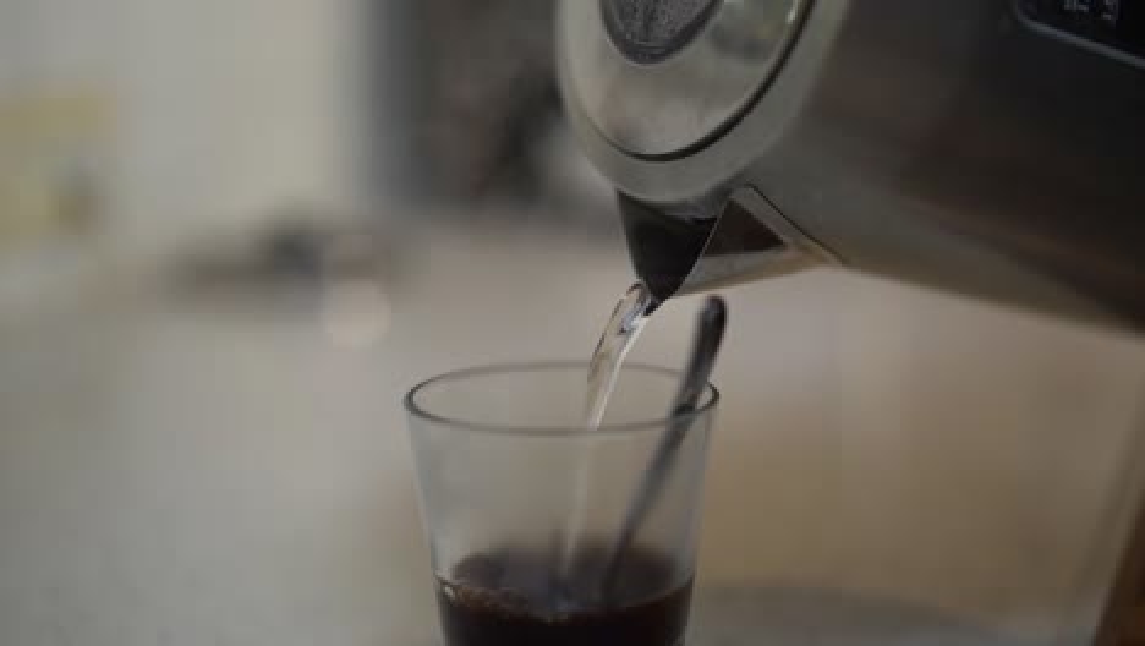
Input: For the kettle spout and the surface at column 884, row 463, whose distance to the camera is larger?
Output: the surface at column 884, row 463
Input: Need depth of the surface at column 661, row 67 from the camera. In mm, please.
Output: 517 mm
Input: Camera-wise, the glass rim or the surface at column 725, row 495, which is closer?
Output: the glass rim
Input: what is distance of the surface at column 830, row 461 to the camera
In mm, please.
Output: 768 mm
Input: How far does the glass rim at column 554, row 426 sit from the kettle spout at column 713, row 245? In mm, please.
Output: 72 mm
Input: what is distance between the surface at column 725, row 495 and the surface at column 884, row 463
In mm, please.
Output: 67 mm
